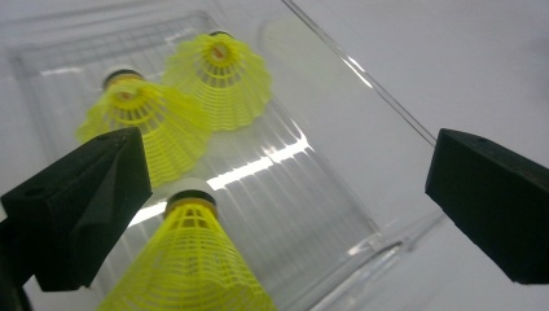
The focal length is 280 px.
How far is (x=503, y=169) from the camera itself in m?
0.066

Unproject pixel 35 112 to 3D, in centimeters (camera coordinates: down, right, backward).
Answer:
(-2.9, -15.8, -18.4)

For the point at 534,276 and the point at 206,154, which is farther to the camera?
the point at 206,154

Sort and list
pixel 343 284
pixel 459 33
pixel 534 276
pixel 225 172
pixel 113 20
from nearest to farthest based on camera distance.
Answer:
pixel 534 276
pixel 343 284
pixel 225 172
pixel 113 20
pixel 459 33

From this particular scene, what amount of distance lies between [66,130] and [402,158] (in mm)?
236

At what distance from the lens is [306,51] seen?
0.262 m

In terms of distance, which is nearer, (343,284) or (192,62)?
(343,284)

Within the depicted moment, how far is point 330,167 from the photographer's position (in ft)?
0.653

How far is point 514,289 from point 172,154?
0.752 ft

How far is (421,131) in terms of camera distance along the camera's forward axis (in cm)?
23.3

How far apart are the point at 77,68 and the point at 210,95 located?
10.4cm

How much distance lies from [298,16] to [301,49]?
0.054 meters

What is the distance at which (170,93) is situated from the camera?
0.164 metres

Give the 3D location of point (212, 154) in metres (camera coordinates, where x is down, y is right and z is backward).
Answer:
(-0.001, -0.041, -0.188)

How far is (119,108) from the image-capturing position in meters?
0.160

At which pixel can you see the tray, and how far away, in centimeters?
(311, 214), 17.8 centimeters

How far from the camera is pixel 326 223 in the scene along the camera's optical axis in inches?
6.96

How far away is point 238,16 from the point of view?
27.3 centimetres
